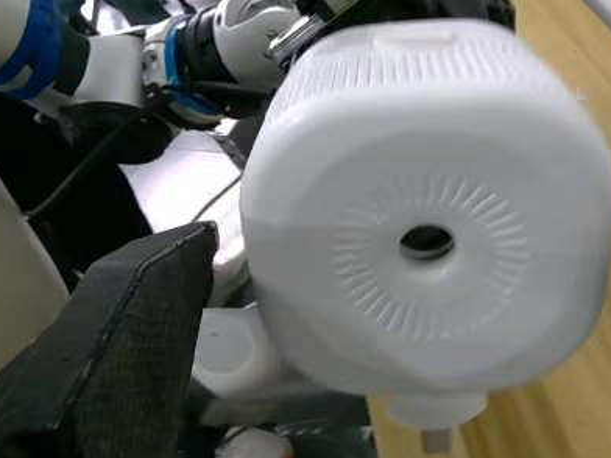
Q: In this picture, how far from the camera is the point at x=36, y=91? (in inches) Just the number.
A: 13.4
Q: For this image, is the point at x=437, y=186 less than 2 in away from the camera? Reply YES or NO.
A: NO
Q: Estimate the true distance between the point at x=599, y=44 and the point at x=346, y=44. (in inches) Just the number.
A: 19.6
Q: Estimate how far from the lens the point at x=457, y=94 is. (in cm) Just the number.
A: 8.4
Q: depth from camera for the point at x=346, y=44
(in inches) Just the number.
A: 4.2
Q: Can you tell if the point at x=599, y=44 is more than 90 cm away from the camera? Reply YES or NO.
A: NO
